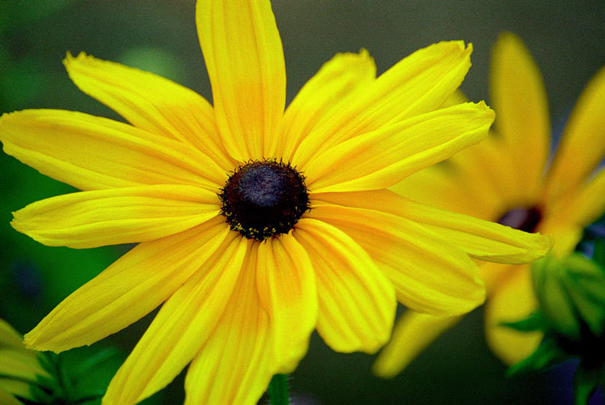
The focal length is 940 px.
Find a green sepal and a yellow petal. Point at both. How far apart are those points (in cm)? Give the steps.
Green sepal: at (538, 358), depth ≈ 16.9 cm
Yellow petal: at (452, 226), depth ≈ 15.2 cm
Offset in the image plane ≈ 3.0 cm
Depth offset = 16.9 - 15.2 = 1.7 cm
Straight-line distance = sqrt(offset in the image plane^2 + depth offset^2) = sqrt(3.0^2 + 1.7^2) = 3.4 cm
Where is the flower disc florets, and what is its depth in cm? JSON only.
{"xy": [263, 199], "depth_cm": 15.7}
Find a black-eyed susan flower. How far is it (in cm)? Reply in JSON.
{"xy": [513, 196], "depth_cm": 22.0}
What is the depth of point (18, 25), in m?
0.248
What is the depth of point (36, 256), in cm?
27.5
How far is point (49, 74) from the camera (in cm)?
27.3
